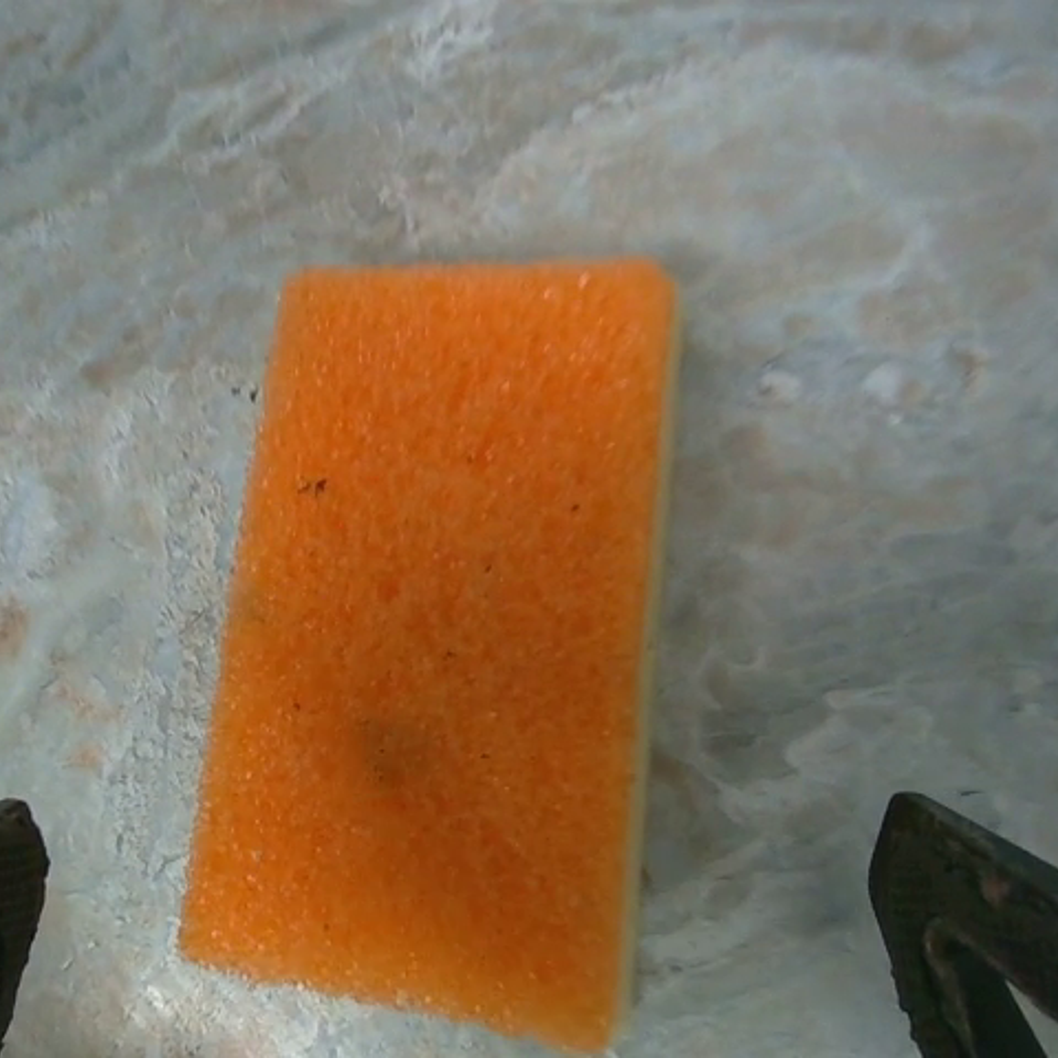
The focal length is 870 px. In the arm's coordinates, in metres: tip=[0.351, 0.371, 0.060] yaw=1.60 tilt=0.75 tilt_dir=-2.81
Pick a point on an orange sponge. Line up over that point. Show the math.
Orange sponge: pixel (444, 640)
Going straight down, the gripper lands at: (511, 827)
Offset right in the picture ≈ -0.009 m
Offset up in the picture ≈ 0.026 m
Picture right, in the arm's axes = (cos(yaw), sin(yaw)) = (cos(1.60), sin(1.60)) = (-0.029, 1.000)
Picture up, in the arm's axes = (-sin(yaw), cos(yaw)) = (-1.000, -0.029)
Move = offset right * picture right + offset up * picture up = -0.009 * (-0.029, 1.000) + 0.026 * (-1.000, -0.029) = (-0.026, -0.010) m
Target = tip + move = (0.351, 0.371) + (-0.026, -0.010) = (0.325, 0.361) m
Length of the move = sqrt((-0.026)^2 + (-0.010)^2) = 0.028 m
Lined up before the move (within 0.02 m)? 0.028 >= 0.02, so no
